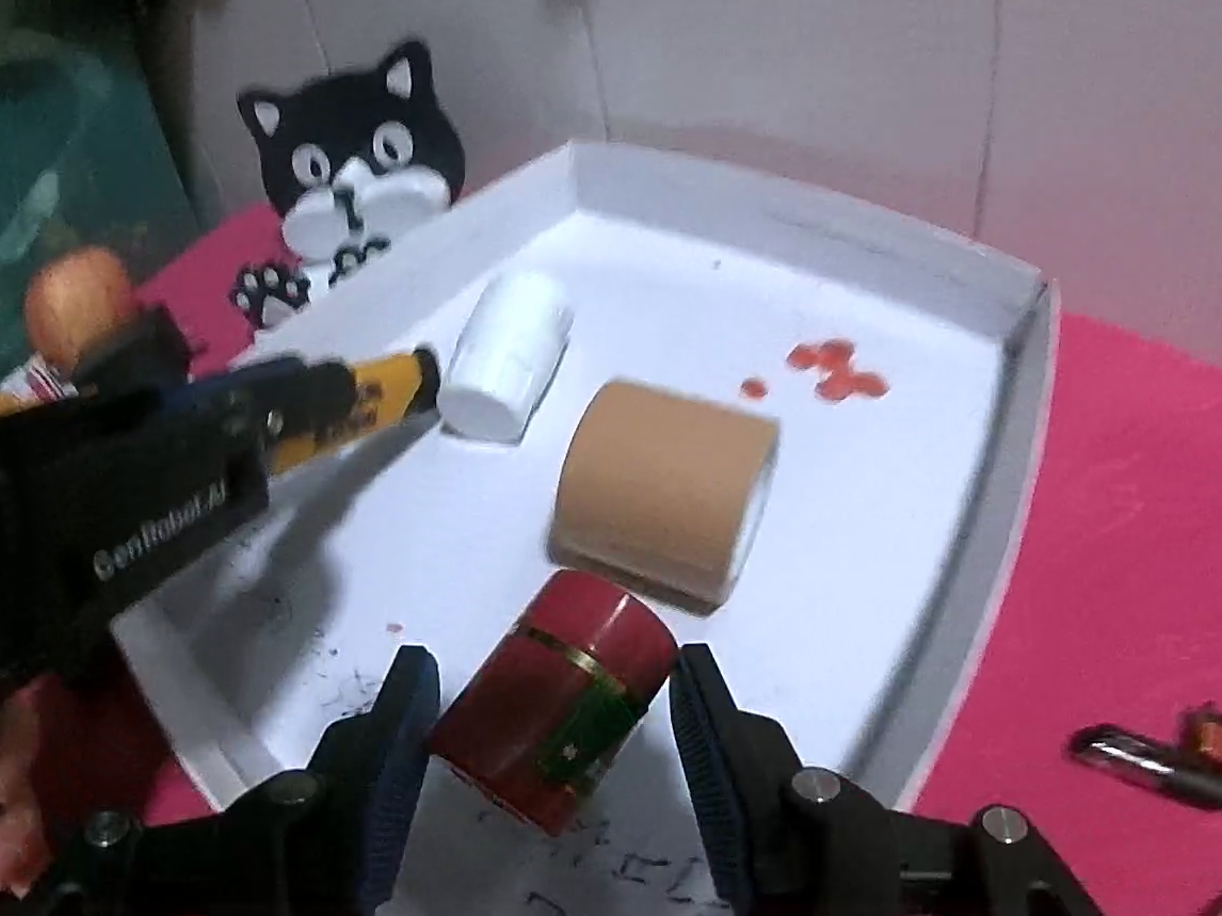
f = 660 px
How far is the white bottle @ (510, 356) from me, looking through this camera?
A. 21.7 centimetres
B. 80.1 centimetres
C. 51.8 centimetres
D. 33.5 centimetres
A
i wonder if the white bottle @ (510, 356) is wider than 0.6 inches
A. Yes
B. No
A
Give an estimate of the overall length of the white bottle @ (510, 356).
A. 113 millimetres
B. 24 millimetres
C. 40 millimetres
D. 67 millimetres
D
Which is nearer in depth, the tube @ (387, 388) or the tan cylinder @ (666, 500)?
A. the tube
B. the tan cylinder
B
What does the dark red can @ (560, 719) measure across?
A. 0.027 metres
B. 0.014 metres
A
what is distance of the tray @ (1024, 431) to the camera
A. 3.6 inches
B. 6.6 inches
B
